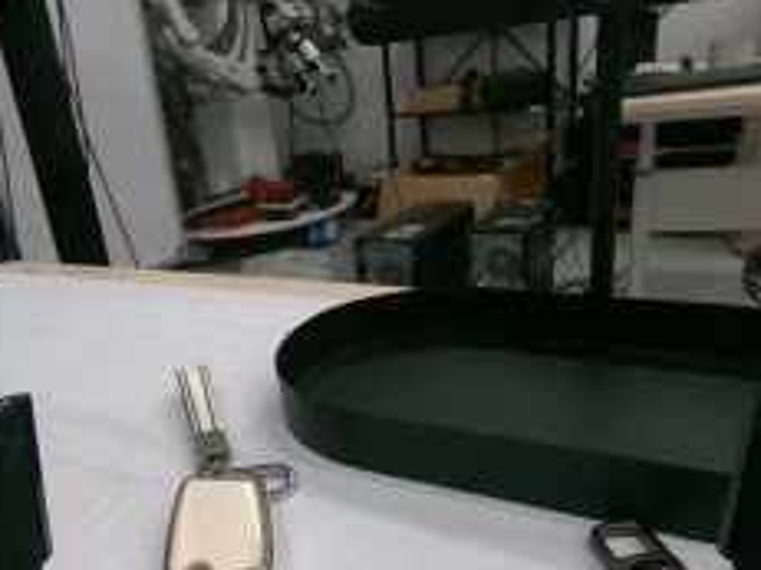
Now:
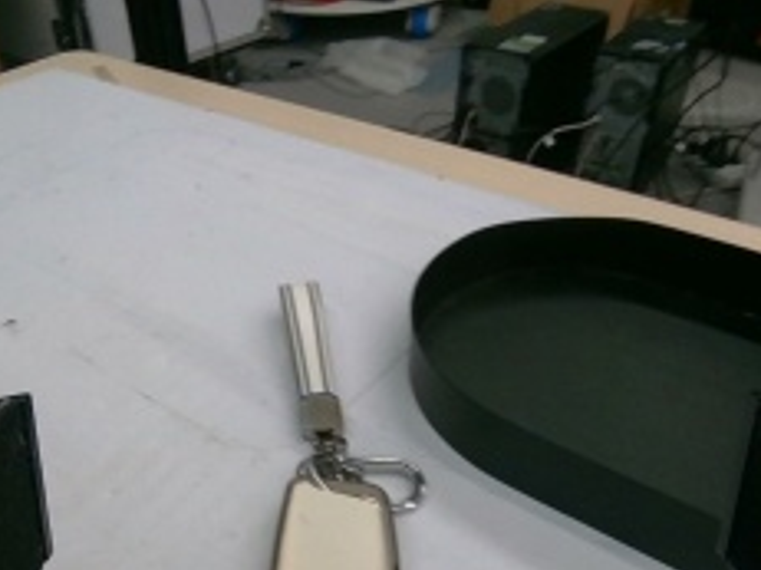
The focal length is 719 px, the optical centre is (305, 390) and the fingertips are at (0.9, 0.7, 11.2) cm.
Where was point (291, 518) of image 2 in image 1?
[183, 501]
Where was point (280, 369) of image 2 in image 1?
[180, 428]
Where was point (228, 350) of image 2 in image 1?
[137, 424]
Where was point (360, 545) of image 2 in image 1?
[239, 510]
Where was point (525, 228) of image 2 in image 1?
[367, 304]
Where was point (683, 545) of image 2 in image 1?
[499, 474]
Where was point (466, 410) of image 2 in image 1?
[326, 415]
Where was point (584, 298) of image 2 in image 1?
[423, 350]
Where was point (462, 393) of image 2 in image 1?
[323, 404]
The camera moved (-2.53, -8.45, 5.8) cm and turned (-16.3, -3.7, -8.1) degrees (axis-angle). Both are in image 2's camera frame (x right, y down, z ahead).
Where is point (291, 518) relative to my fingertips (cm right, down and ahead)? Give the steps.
Match in image 1: (183, 501)
Lens distortion: small
Without the rotation = (183, 501) rotated by (16.3, 3.7, 8.1) degrees = (231, 281)
Shift in y = 281 - 518 = -237 px
Pixels from centre = 281 - 390 = -109 px
Depth = (focal length · move down - pixels from centre · move ahead) / shift = (719 · (-8.45) - (-109) · 5.8) / (-237) = (-6075.55 - (-632.2)) / (-237) = -5443.35 / (-237) = 23.0 cm
Right of the camera = (x - centre x) · depth / focal length = (291 - 305) · 23.0 / 719 = -0.4 cm
Down from the camera = (y - centre y) · depth / focal length = (518 - 390) · 23.0 / 719 = 4.1 cm
Offset = (right, down, depth) - fingertips = (-0.4, 4.1, 23.0) - (0.9, 0.7, 11.2) = (-1.3, 3.4, 11.8) cm
Between the fingers? no
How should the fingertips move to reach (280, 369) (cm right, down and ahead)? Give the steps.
Match in image 1: (180, 428)
Lens distortion: small
Without the rotation = (180, 428) rotated by (16.3, 3.7, 8.1) degrees = (235, 206)
Shift in y = 206 - 369 = -163 px
Pixels from centre = 206 - 390 = -184 px
Depth = (focal length · move down - pixels from centre · move ahead) / shift = (719 · (-8.45) - (-184) · 5.8) / (-163) = (-6075.55 - (-1067.2)) / (-163) = -5008.35 / (-163) = 30.7 cm
Right of the camera = (x - centre x) · depth / focal length = (280 - 305) · 30.7 / 719 = -1.1 cm
Down from the camera = (y - centre y) · depth / focal length = (369 - 390) · 30.7 / 719 = -0.9 cm
Offset = (right, down, depth) - fingertips = (-1.1, -0.9, 30.7) - (0.9, 0.7, 11.2) = (-2.0, -1.6, 19.5) cm
Between the fingers? no
